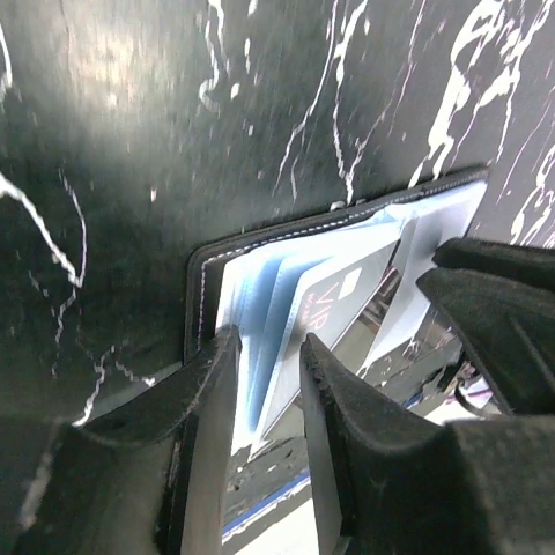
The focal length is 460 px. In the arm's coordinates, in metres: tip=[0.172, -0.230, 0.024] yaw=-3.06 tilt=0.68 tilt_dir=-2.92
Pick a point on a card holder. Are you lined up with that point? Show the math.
Card holder: at (207, 263)
Where the gripper would land if lowered straight down: (267, 338)
Offset right in the image ≈ -0.013 m
Offset up in the image ≈ 0.035 m
Image right, in the arm's axes = (cos(yaw), sin(yaw)) = (cos(-3.06), sin(-3.06)) = (-0.997, -0.082)
Image up, in the arm's axes = (-sin(yaw), cos(yaw)) = (0.082, -0.997)
Move = offset right × image right + offset up × image up = -0.013 × (-0.997, -0.082) + 0.035 × (0.082, -0.997) = (0.016, -0.034) m
Target = tip + move = (0.172, -0.230) + (0.016, -0.034) = (0.188, -0.264) m
Length of the move = √(0.016² + (-0.034)²) = 0.038 m
Lined up (within 0.02 m)? 0.038 ≥ 0.02, so no
